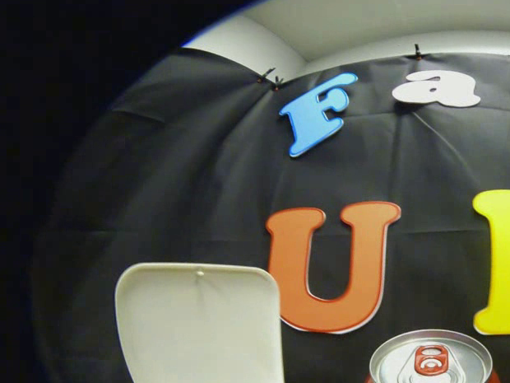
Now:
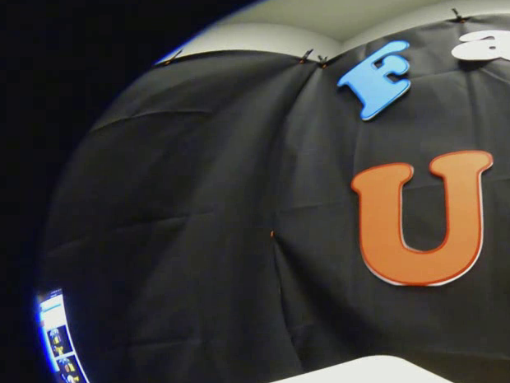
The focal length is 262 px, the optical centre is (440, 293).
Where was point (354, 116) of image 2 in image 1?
[284, 151]
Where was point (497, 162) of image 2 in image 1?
[404, 215]
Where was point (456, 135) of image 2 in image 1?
[371, 183]
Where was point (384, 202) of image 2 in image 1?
[294, 247]
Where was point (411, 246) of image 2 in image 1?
[315, 294]
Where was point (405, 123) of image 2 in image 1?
[327, 166]
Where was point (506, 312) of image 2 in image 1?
hidden
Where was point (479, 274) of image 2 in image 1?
[379, 325]
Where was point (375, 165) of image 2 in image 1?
[291, 207]
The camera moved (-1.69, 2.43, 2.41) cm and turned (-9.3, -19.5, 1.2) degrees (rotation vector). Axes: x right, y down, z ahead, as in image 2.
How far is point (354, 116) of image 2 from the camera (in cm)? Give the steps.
Same point in image 1: (284, 151)
Lens distortion: too large to triangulate
Depth ≈ 49.1 cm
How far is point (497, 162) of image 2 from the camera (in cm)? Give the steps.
Same point in image 1: (404, 215)
Lens distortion: too large to triangulate
Depth ≈ 40.9 cm
